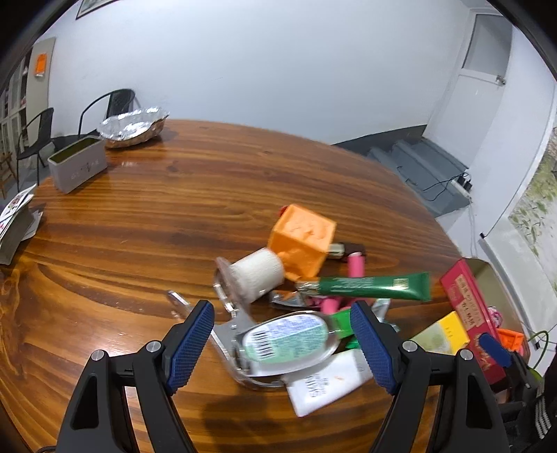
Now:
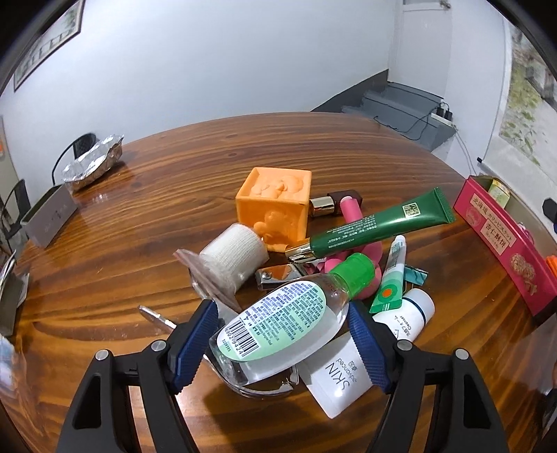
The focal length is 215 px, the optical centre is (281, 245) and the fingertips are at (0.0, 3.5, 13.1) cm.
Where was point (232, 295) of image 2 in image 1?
[248, 304]
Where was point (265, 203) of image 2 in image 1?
[294, 241]
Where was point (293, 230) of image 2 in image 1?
[308, 267]
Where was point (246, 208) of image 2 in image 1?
[278, 240]
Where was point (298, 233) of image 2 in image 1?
[311, 271]
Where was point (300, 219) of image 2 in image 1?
[316, 262]
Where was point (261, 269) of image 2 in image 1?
[275, 291]
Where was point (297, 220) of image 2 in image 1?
[314, 261]
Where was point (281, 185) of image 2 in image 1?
[309, 229]
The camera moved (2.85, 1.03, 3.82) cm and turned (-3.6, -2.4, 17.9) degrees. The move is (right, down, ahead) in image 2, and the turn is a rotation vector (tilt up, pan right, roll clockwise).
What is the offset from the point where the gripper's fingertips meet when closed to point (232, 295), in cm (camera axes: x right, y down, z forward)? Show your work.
In image 1: (248, 304)
Lens distortion: small
Without the rotation = (248, 304) rotated by (3.6, 2.4, -17.9) degrees = (275, 295)
Parallax in x = 275 − 232 = 43 px
Pixels from centre = 275 − 281 = -6 px
Depth = (focal length × move right − pixels from centre × move ahead) / parallax = (215 × 2.85 − (-6) × 3.82) / 43 = (612.75 − (-22.92)) / 43 = 635.67 / 43 = 14.8 cm
Right of the camera ≈ -3.5 cm
Down from the camera ≈ 3.6 cm
Offset = (right, down, depth) − fingertips = (-3.5, 3.6, 14.8) − (0.0, 3.5, 13.1) = (-3.5, 0.1, 1.7) cm
Between the fingers? no
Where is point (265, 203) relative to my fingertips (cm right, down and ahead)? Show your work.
In image 1: (294, 241)
Lens distortion: small
Without the rotation = (294, 241) rotated by (3.6, 2.4, -17.9) degrees = (299, 222)
Parallax in x = 299 − 265 = 34 px
Pixels from centre = 299 − 281 = 18 px
Depth = (focal length × move right − pixels from centre × move ahead) / parallax = (215 × 2.85 − 18 × 3.82) / 34 = (612.75 − 68.76) / 34 = 543.99 / 34 = 16.0 cm
Right of the camera = (x − centre x) × depth / focal length = (265 − 281) × 16.0 / 215 = -1.2 cm
Down from the camera = (y − centre y) × depth / focal length = (203 − 245) × 16.0 / 215 = -3.1 cm
Offset = (right, down, depth) − fingertips = (-1.2, -3.1, 16.0) − (0.0, 3.5, 13.1) = (-1.2, -6.6, 2.9) cm
Between the fingers? no
